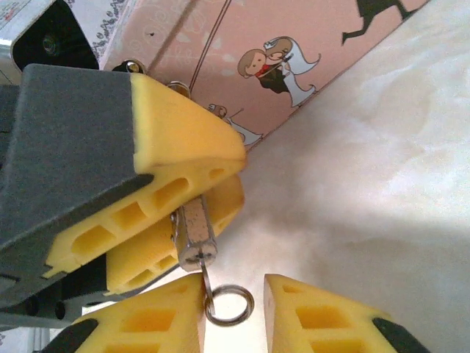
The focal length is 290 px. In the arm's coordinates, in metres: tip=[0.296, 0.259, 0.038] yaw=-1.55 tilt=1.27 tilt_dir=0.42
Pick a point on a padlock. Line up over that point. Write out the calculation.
Padlock: at (192, 224)
Spot straight below the gripper: (237, 288)
Gap right in the picture ≈ 0.005 m (as if seen from straight overhead; perspective puts the point's pixel left of the landing spot)
Gap up in the picture ≈ 0.015 m
Picture right, in the arm's axes = (cos(yaw), sin(yaw)) = (cos(-1.55), sin(-1.55)) = (0.021, -1.000)
Picture up, in the arm's axes = (-sin(yaw), cos(yaw)) = (1.000, 0.021)
Move = gap right · picture right + gap up · picture up = 0.005 · (0.021, -1.000) + 0.015 · (1.000, 0.021) = (0.015, -0.005) m
New position = tip + move = (0.296, 0.259) + (0.015, -0.005) = (0.311, 0.254) m
Length of the move = √(0.015² + (-0.005)²) = 0.016 m
Lined up already (within 0.02 m)? 0.016 < 0.02, so yes
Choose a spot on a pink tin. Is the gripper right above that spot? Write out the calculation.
Pink tin: at (294, 66)
Spot straight below the gripper: (237, 288)
Gap right in the picture ≈ 0.036 m
Gap up in the picture ≈ 0.083 m
Picture right, in the arm's axes = (cos(yaw), sin(yaw)) = (cos(-1.55), sin(-1.55)) = (0.021, -1.000)
Picture up, in the arm's axes = (-sin(yaw), cos(yaw)) = (1.000, 0.021)
Move = gap right · picture right + gap up · picture up = 0.036 · (0.021, -1.000) + 0.083 · (1.000, 0.021) = (0.084, -0.034) m
New position = tip + move = (0.296, 0.259) + (0.084, -0.034) = (0.380, 0.225) m
Length of the move = √(0.084² + (-0.034)²) = 0.091 m
Lined up (within 0.02 m)? 0.091 ≥ 0.02, so no
